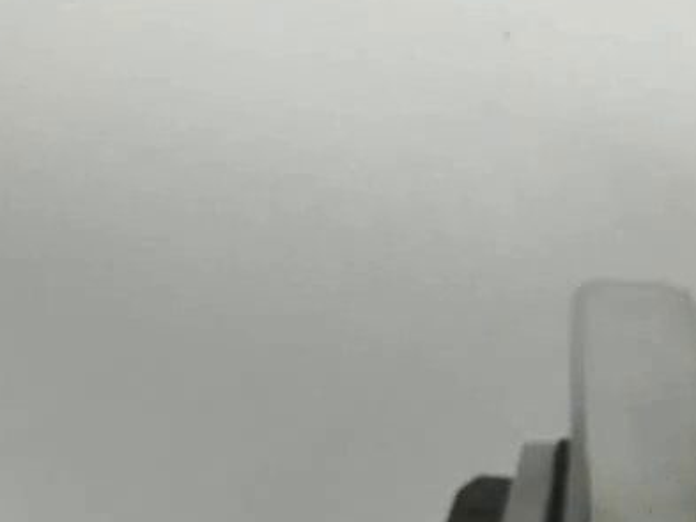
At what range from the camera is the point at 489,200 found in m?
0.332

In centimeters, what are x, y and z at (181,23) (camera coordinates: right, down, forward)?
(-4.6, -6.6, 37.4)

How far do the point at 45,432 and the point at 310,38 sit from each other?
0.427 ft

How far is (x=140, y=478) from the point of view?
0.347 m

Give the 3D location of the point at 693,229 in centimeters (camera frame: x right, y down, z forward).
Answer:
(8.4, -0.8, 31.4)

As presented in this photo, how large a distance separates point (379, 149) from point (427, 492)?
3.59 inches

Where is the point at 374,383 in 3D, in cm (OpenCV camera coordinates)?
(0.7, 3.1, 33.1)

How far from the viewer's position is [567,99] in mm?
332

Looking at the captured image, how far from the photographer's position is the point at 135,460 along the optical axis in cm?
34.8

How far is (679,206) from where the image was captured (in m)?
0.316

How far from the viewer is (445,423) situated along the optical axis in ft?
1.060

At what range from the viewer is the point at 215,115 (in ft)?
1.193

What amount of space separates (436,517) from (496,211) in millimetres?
79

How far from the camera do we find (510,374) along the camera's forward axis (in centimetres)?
32.0

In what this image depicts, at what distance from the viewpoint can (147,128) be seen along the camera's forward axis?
0.369 m
